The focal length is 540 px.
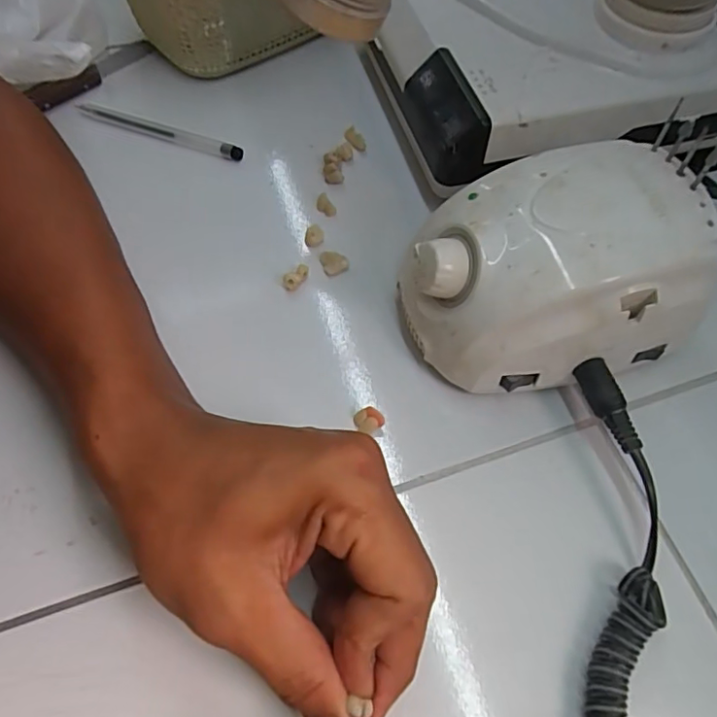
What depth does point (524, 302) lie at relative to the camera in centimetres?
23.7

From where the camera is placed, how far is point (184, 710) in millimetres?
221

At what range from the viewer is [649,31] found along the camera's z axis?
301 millimetres

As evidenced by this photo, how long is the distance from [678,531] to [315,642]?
0.588 feet

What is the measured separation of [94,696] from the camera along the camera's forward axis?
0.735 feet

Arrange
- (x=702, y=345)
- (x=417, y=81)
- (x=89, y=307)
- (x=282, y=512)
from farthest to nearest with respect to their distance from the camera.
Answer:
1. (x=417, y=81)
2. (x=702, y=345)
3. (x=89, y=307)
4. (x=282, y=512)

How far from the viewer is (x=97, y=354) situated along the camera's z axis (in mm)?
227

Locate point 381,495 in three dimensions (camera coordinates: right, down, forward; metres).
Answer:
(0.008, 0.047, 0.188)

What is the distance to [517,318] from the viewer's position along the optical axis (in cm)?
24.0

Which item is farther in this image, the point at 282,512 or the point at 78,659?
the point at 78,659

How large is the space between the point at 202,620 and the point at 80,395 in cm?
10.0

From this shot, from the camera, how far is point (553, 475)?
0.875 feet

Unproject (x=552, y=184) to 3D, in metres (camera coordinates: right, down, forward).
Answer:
(0.092, -0.083, 0.250)

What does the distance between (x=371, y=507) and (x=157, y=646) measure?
0.119 meters

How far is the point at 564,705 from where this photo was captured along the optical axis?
0.221m

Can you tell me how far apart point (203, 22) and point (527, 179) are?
266 millimetres

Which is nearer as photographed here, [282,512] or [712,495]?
[282,512]

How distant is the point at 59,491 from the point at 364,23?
0.897 feet

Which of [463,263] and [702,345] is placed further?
[702,345]

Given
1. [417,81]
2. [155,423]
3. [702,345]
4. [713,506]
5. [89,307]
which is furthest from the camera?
[417,81]

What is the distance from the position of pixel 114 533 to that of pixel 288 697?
0.114 meters

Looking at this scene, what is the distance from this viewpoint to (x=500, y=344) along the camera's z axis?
24.9 centimetres

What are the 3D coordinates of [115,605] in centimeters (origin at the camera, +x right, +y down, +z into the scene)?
(-10.3, 10.5, 23.9)
